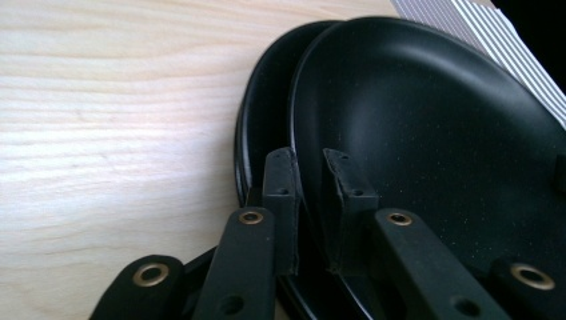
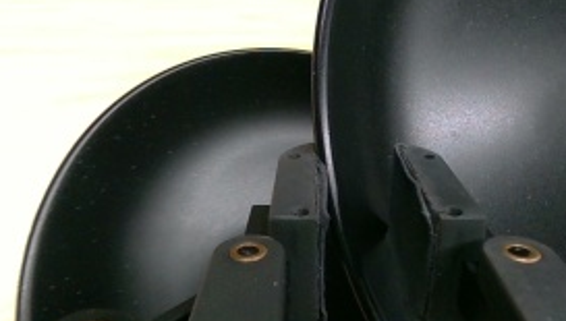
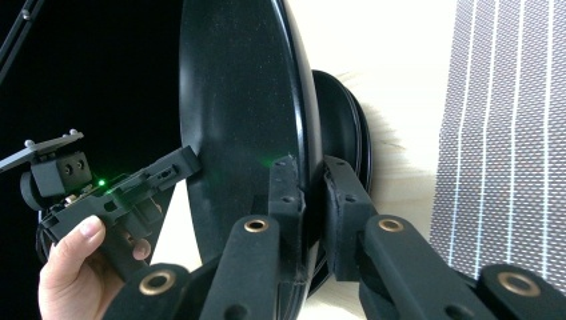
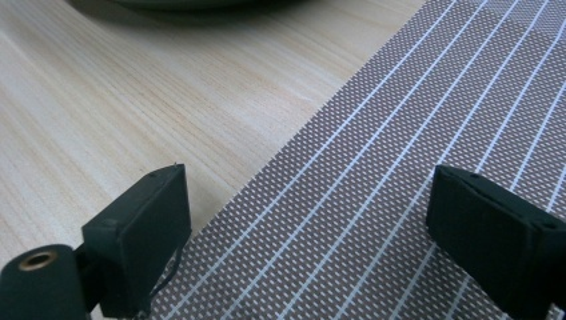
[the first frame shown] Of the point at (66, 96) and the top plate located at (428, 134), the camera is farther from the top plate located at (428, 134).
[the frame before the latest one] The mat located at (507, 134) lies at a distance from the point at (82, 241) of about 0.29 meters.
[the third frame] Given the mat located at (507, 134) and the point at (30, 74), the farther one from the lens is the point at (30, 74).
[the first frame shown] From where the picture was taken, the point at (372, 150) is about 0.17 meters away.
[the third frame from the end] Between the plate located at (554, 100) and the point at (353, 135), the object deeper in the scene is the plate located at (554, 100).
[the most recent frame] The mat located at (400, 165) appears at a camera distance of 0.11 meters.
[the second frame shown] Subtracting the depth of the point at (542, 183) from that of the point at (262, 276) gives -0.08 meters.
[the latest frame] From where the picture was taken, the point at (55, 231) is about 0.10 meters away.
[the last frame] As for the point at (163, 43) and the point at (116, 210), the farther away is the point at (163, 43).
